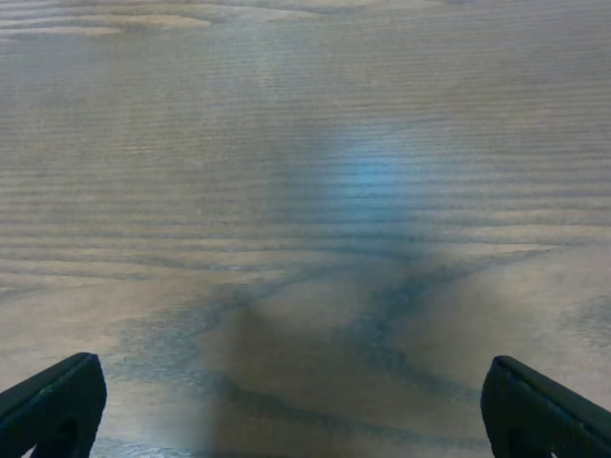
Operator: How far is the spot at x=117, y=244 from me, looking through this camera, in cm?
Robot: 20.9 cm
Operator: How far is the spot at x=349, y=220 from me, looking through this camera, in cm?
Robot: 21.2 cm
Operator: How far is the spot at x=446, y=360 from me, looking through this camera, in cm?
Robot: 18.3 cm
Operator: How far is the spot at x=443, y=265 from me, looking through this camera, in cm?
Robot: 20.1 cm
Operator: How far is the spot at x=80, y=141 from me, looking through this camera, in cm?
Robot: 23.8 cm
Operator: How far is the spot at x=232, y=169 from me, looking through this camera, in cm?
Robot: 22.7 cm
